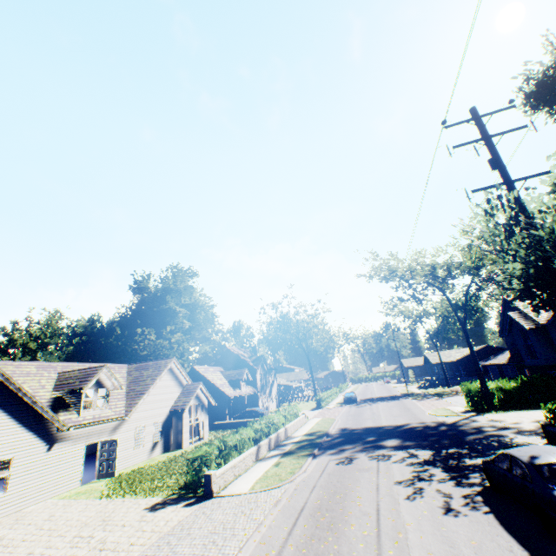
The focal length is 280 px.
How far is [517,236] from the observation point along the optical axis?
7250 mm

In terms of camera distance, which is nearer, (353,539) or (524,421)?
(353,539)

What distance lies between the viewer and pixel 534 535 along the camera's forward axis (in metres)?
7.28

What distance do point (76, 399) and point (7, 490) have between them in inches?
208

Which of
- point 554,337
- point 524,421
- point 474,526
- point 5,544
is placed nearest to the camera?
point 474,526

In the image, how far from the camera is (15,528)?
38.4ft

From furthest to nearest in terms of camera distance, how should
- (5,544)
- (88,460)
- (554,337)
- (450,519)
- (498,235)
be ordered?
(554,337) > (88,460) > (5,544) > (450,519) > (498,235)

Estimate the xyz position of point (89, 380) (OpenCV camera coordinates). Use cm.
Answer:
(-1244, 678, 1830)

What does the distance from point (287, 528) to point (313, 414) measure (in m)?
28.8

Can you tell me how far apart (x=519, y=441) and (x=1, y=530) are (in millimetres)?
24836

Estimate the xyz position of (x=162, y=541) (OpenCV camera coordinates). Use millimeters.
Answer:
(-3807, 8721, 9195)

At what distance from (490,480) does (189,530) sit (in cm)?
1086

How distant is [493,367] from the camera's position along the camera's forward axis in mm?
42688

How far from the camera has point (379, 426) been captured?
23688mm

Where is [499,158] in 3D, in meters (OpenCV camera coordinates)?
(6.66, -3.58, 8.34)

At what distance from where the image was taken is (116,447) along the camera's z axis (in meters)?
18.3

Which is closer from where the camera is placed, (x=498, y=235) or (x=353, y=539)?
(x=498, y=235)

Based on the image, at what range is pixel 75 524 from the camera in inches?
450

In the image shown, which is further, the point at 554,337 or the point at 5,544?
the point at 554,337

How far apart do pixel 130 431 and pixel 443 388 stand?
50378mm

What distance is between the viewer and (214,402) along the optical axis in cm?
2919

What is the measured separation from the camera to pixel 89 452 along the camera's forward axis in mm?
27484

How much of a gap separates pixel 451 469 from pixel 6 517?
20.7 m
